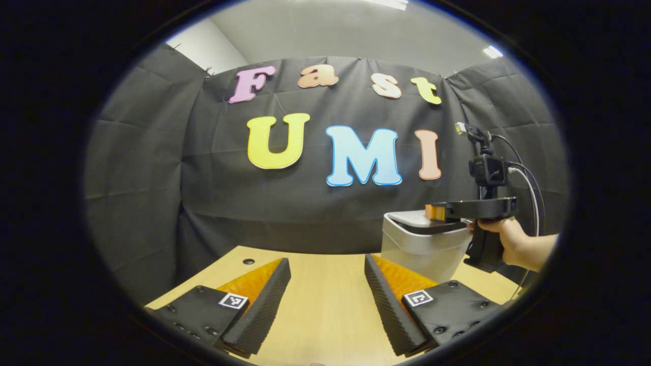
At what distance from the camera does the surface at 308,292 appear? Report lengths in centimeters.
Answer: Its depth is about 47.0 cm.
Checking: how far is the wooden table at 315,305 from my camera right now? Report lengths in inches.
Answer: 15.6 in.
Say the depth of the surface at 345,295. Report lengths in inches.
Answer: About 17.6 in from the camera.
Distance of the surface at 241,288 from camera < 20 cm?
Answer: Yes
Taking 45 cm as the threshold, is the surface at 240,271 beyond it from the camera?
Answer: Yes
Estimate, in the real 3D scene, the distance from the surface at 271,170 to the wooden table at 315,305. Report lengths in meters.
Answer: Best guess: 0.696 m.
